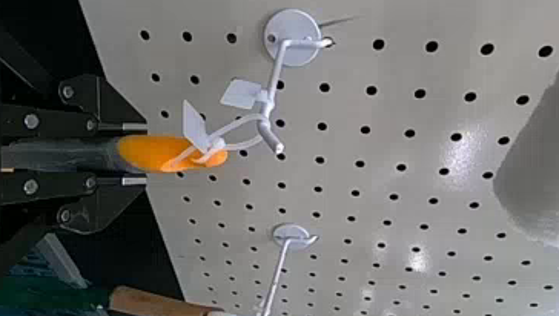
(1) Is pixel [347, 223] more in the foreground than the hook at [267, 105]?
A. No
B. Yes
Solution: A. No
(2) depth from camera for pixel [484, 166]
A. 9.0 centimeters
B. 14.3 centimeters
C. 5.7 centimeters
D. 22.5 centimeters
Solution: D. 22.5 centimeters
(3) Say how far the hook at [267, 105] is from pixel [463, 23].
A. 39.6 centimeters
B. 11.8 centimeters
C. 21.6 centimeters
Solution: B. 11.8 centimeters
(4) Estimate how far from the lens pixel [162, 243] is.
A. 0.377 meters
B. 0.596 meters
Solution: A. 0.377 meters
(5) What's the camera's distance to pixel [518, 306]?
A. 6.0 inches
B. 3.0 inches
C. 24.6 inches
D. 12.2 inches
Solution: D. 12.2 inches
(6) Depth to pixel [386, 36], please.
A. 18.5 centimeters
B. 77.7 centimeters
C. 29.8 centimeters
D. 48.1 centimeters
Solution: A. 18.5 centimeters
